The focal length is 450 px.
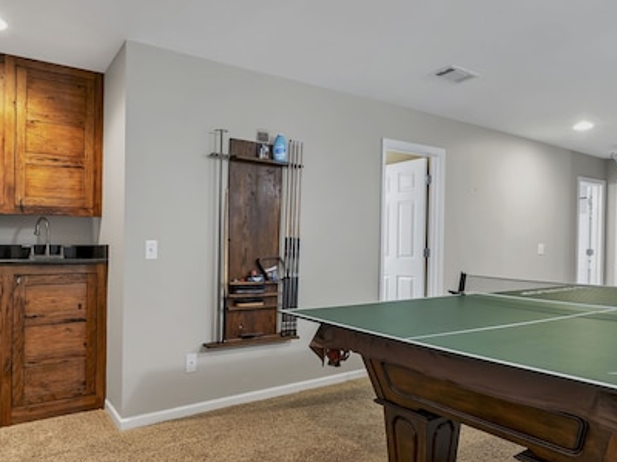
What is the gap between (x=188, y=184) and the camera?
2899 millimetres

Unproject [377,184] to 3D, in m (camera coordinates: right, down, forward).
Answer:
(0.57, -0.41, 3.99)

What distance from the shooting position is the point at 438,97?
3946 mm

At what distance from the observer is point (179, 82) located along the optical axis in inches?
112

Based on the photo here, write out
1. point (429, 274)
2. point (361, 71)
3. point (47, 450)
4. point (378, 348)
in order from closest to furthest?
1. point (378, 348)
2. point (47, 450)
3. point (361, 71)
4. point (429, 274)

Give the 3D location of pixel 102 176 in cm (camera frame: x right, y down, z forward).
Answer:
(-145, -39, 303)

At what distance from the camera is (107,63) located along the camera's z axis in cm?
295

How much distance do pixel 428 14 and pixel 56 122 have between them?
2.41 meters

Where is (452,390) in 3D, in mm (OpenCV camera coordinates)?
(494, 559, 1659)

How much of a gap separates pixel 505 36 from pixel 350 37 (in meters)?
0.89

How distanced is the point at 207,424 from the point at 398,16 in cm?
261

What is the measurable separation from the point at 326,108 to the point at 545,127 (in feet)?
8.48

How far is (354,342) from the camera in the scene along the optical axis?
1.78 meters

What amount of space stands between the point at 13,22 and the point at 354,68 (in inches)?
84.9

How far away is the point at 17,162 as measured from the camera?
2740mm

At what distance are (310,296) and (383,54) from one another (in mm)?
1799

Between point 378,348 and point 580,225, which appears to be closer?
point 378,348

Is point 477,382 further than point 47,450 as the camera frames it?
No

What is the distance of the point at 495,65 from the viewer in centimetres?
327

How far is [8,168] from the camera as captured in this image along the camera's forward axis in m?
2.71

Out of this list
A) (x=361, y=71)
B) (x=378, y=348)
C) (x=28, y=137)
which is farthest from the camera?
(x=361, y=71)

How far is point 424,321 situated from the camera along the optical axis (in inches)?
76.3

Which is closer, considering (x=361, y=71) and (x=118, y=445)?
(x=118, y=445)
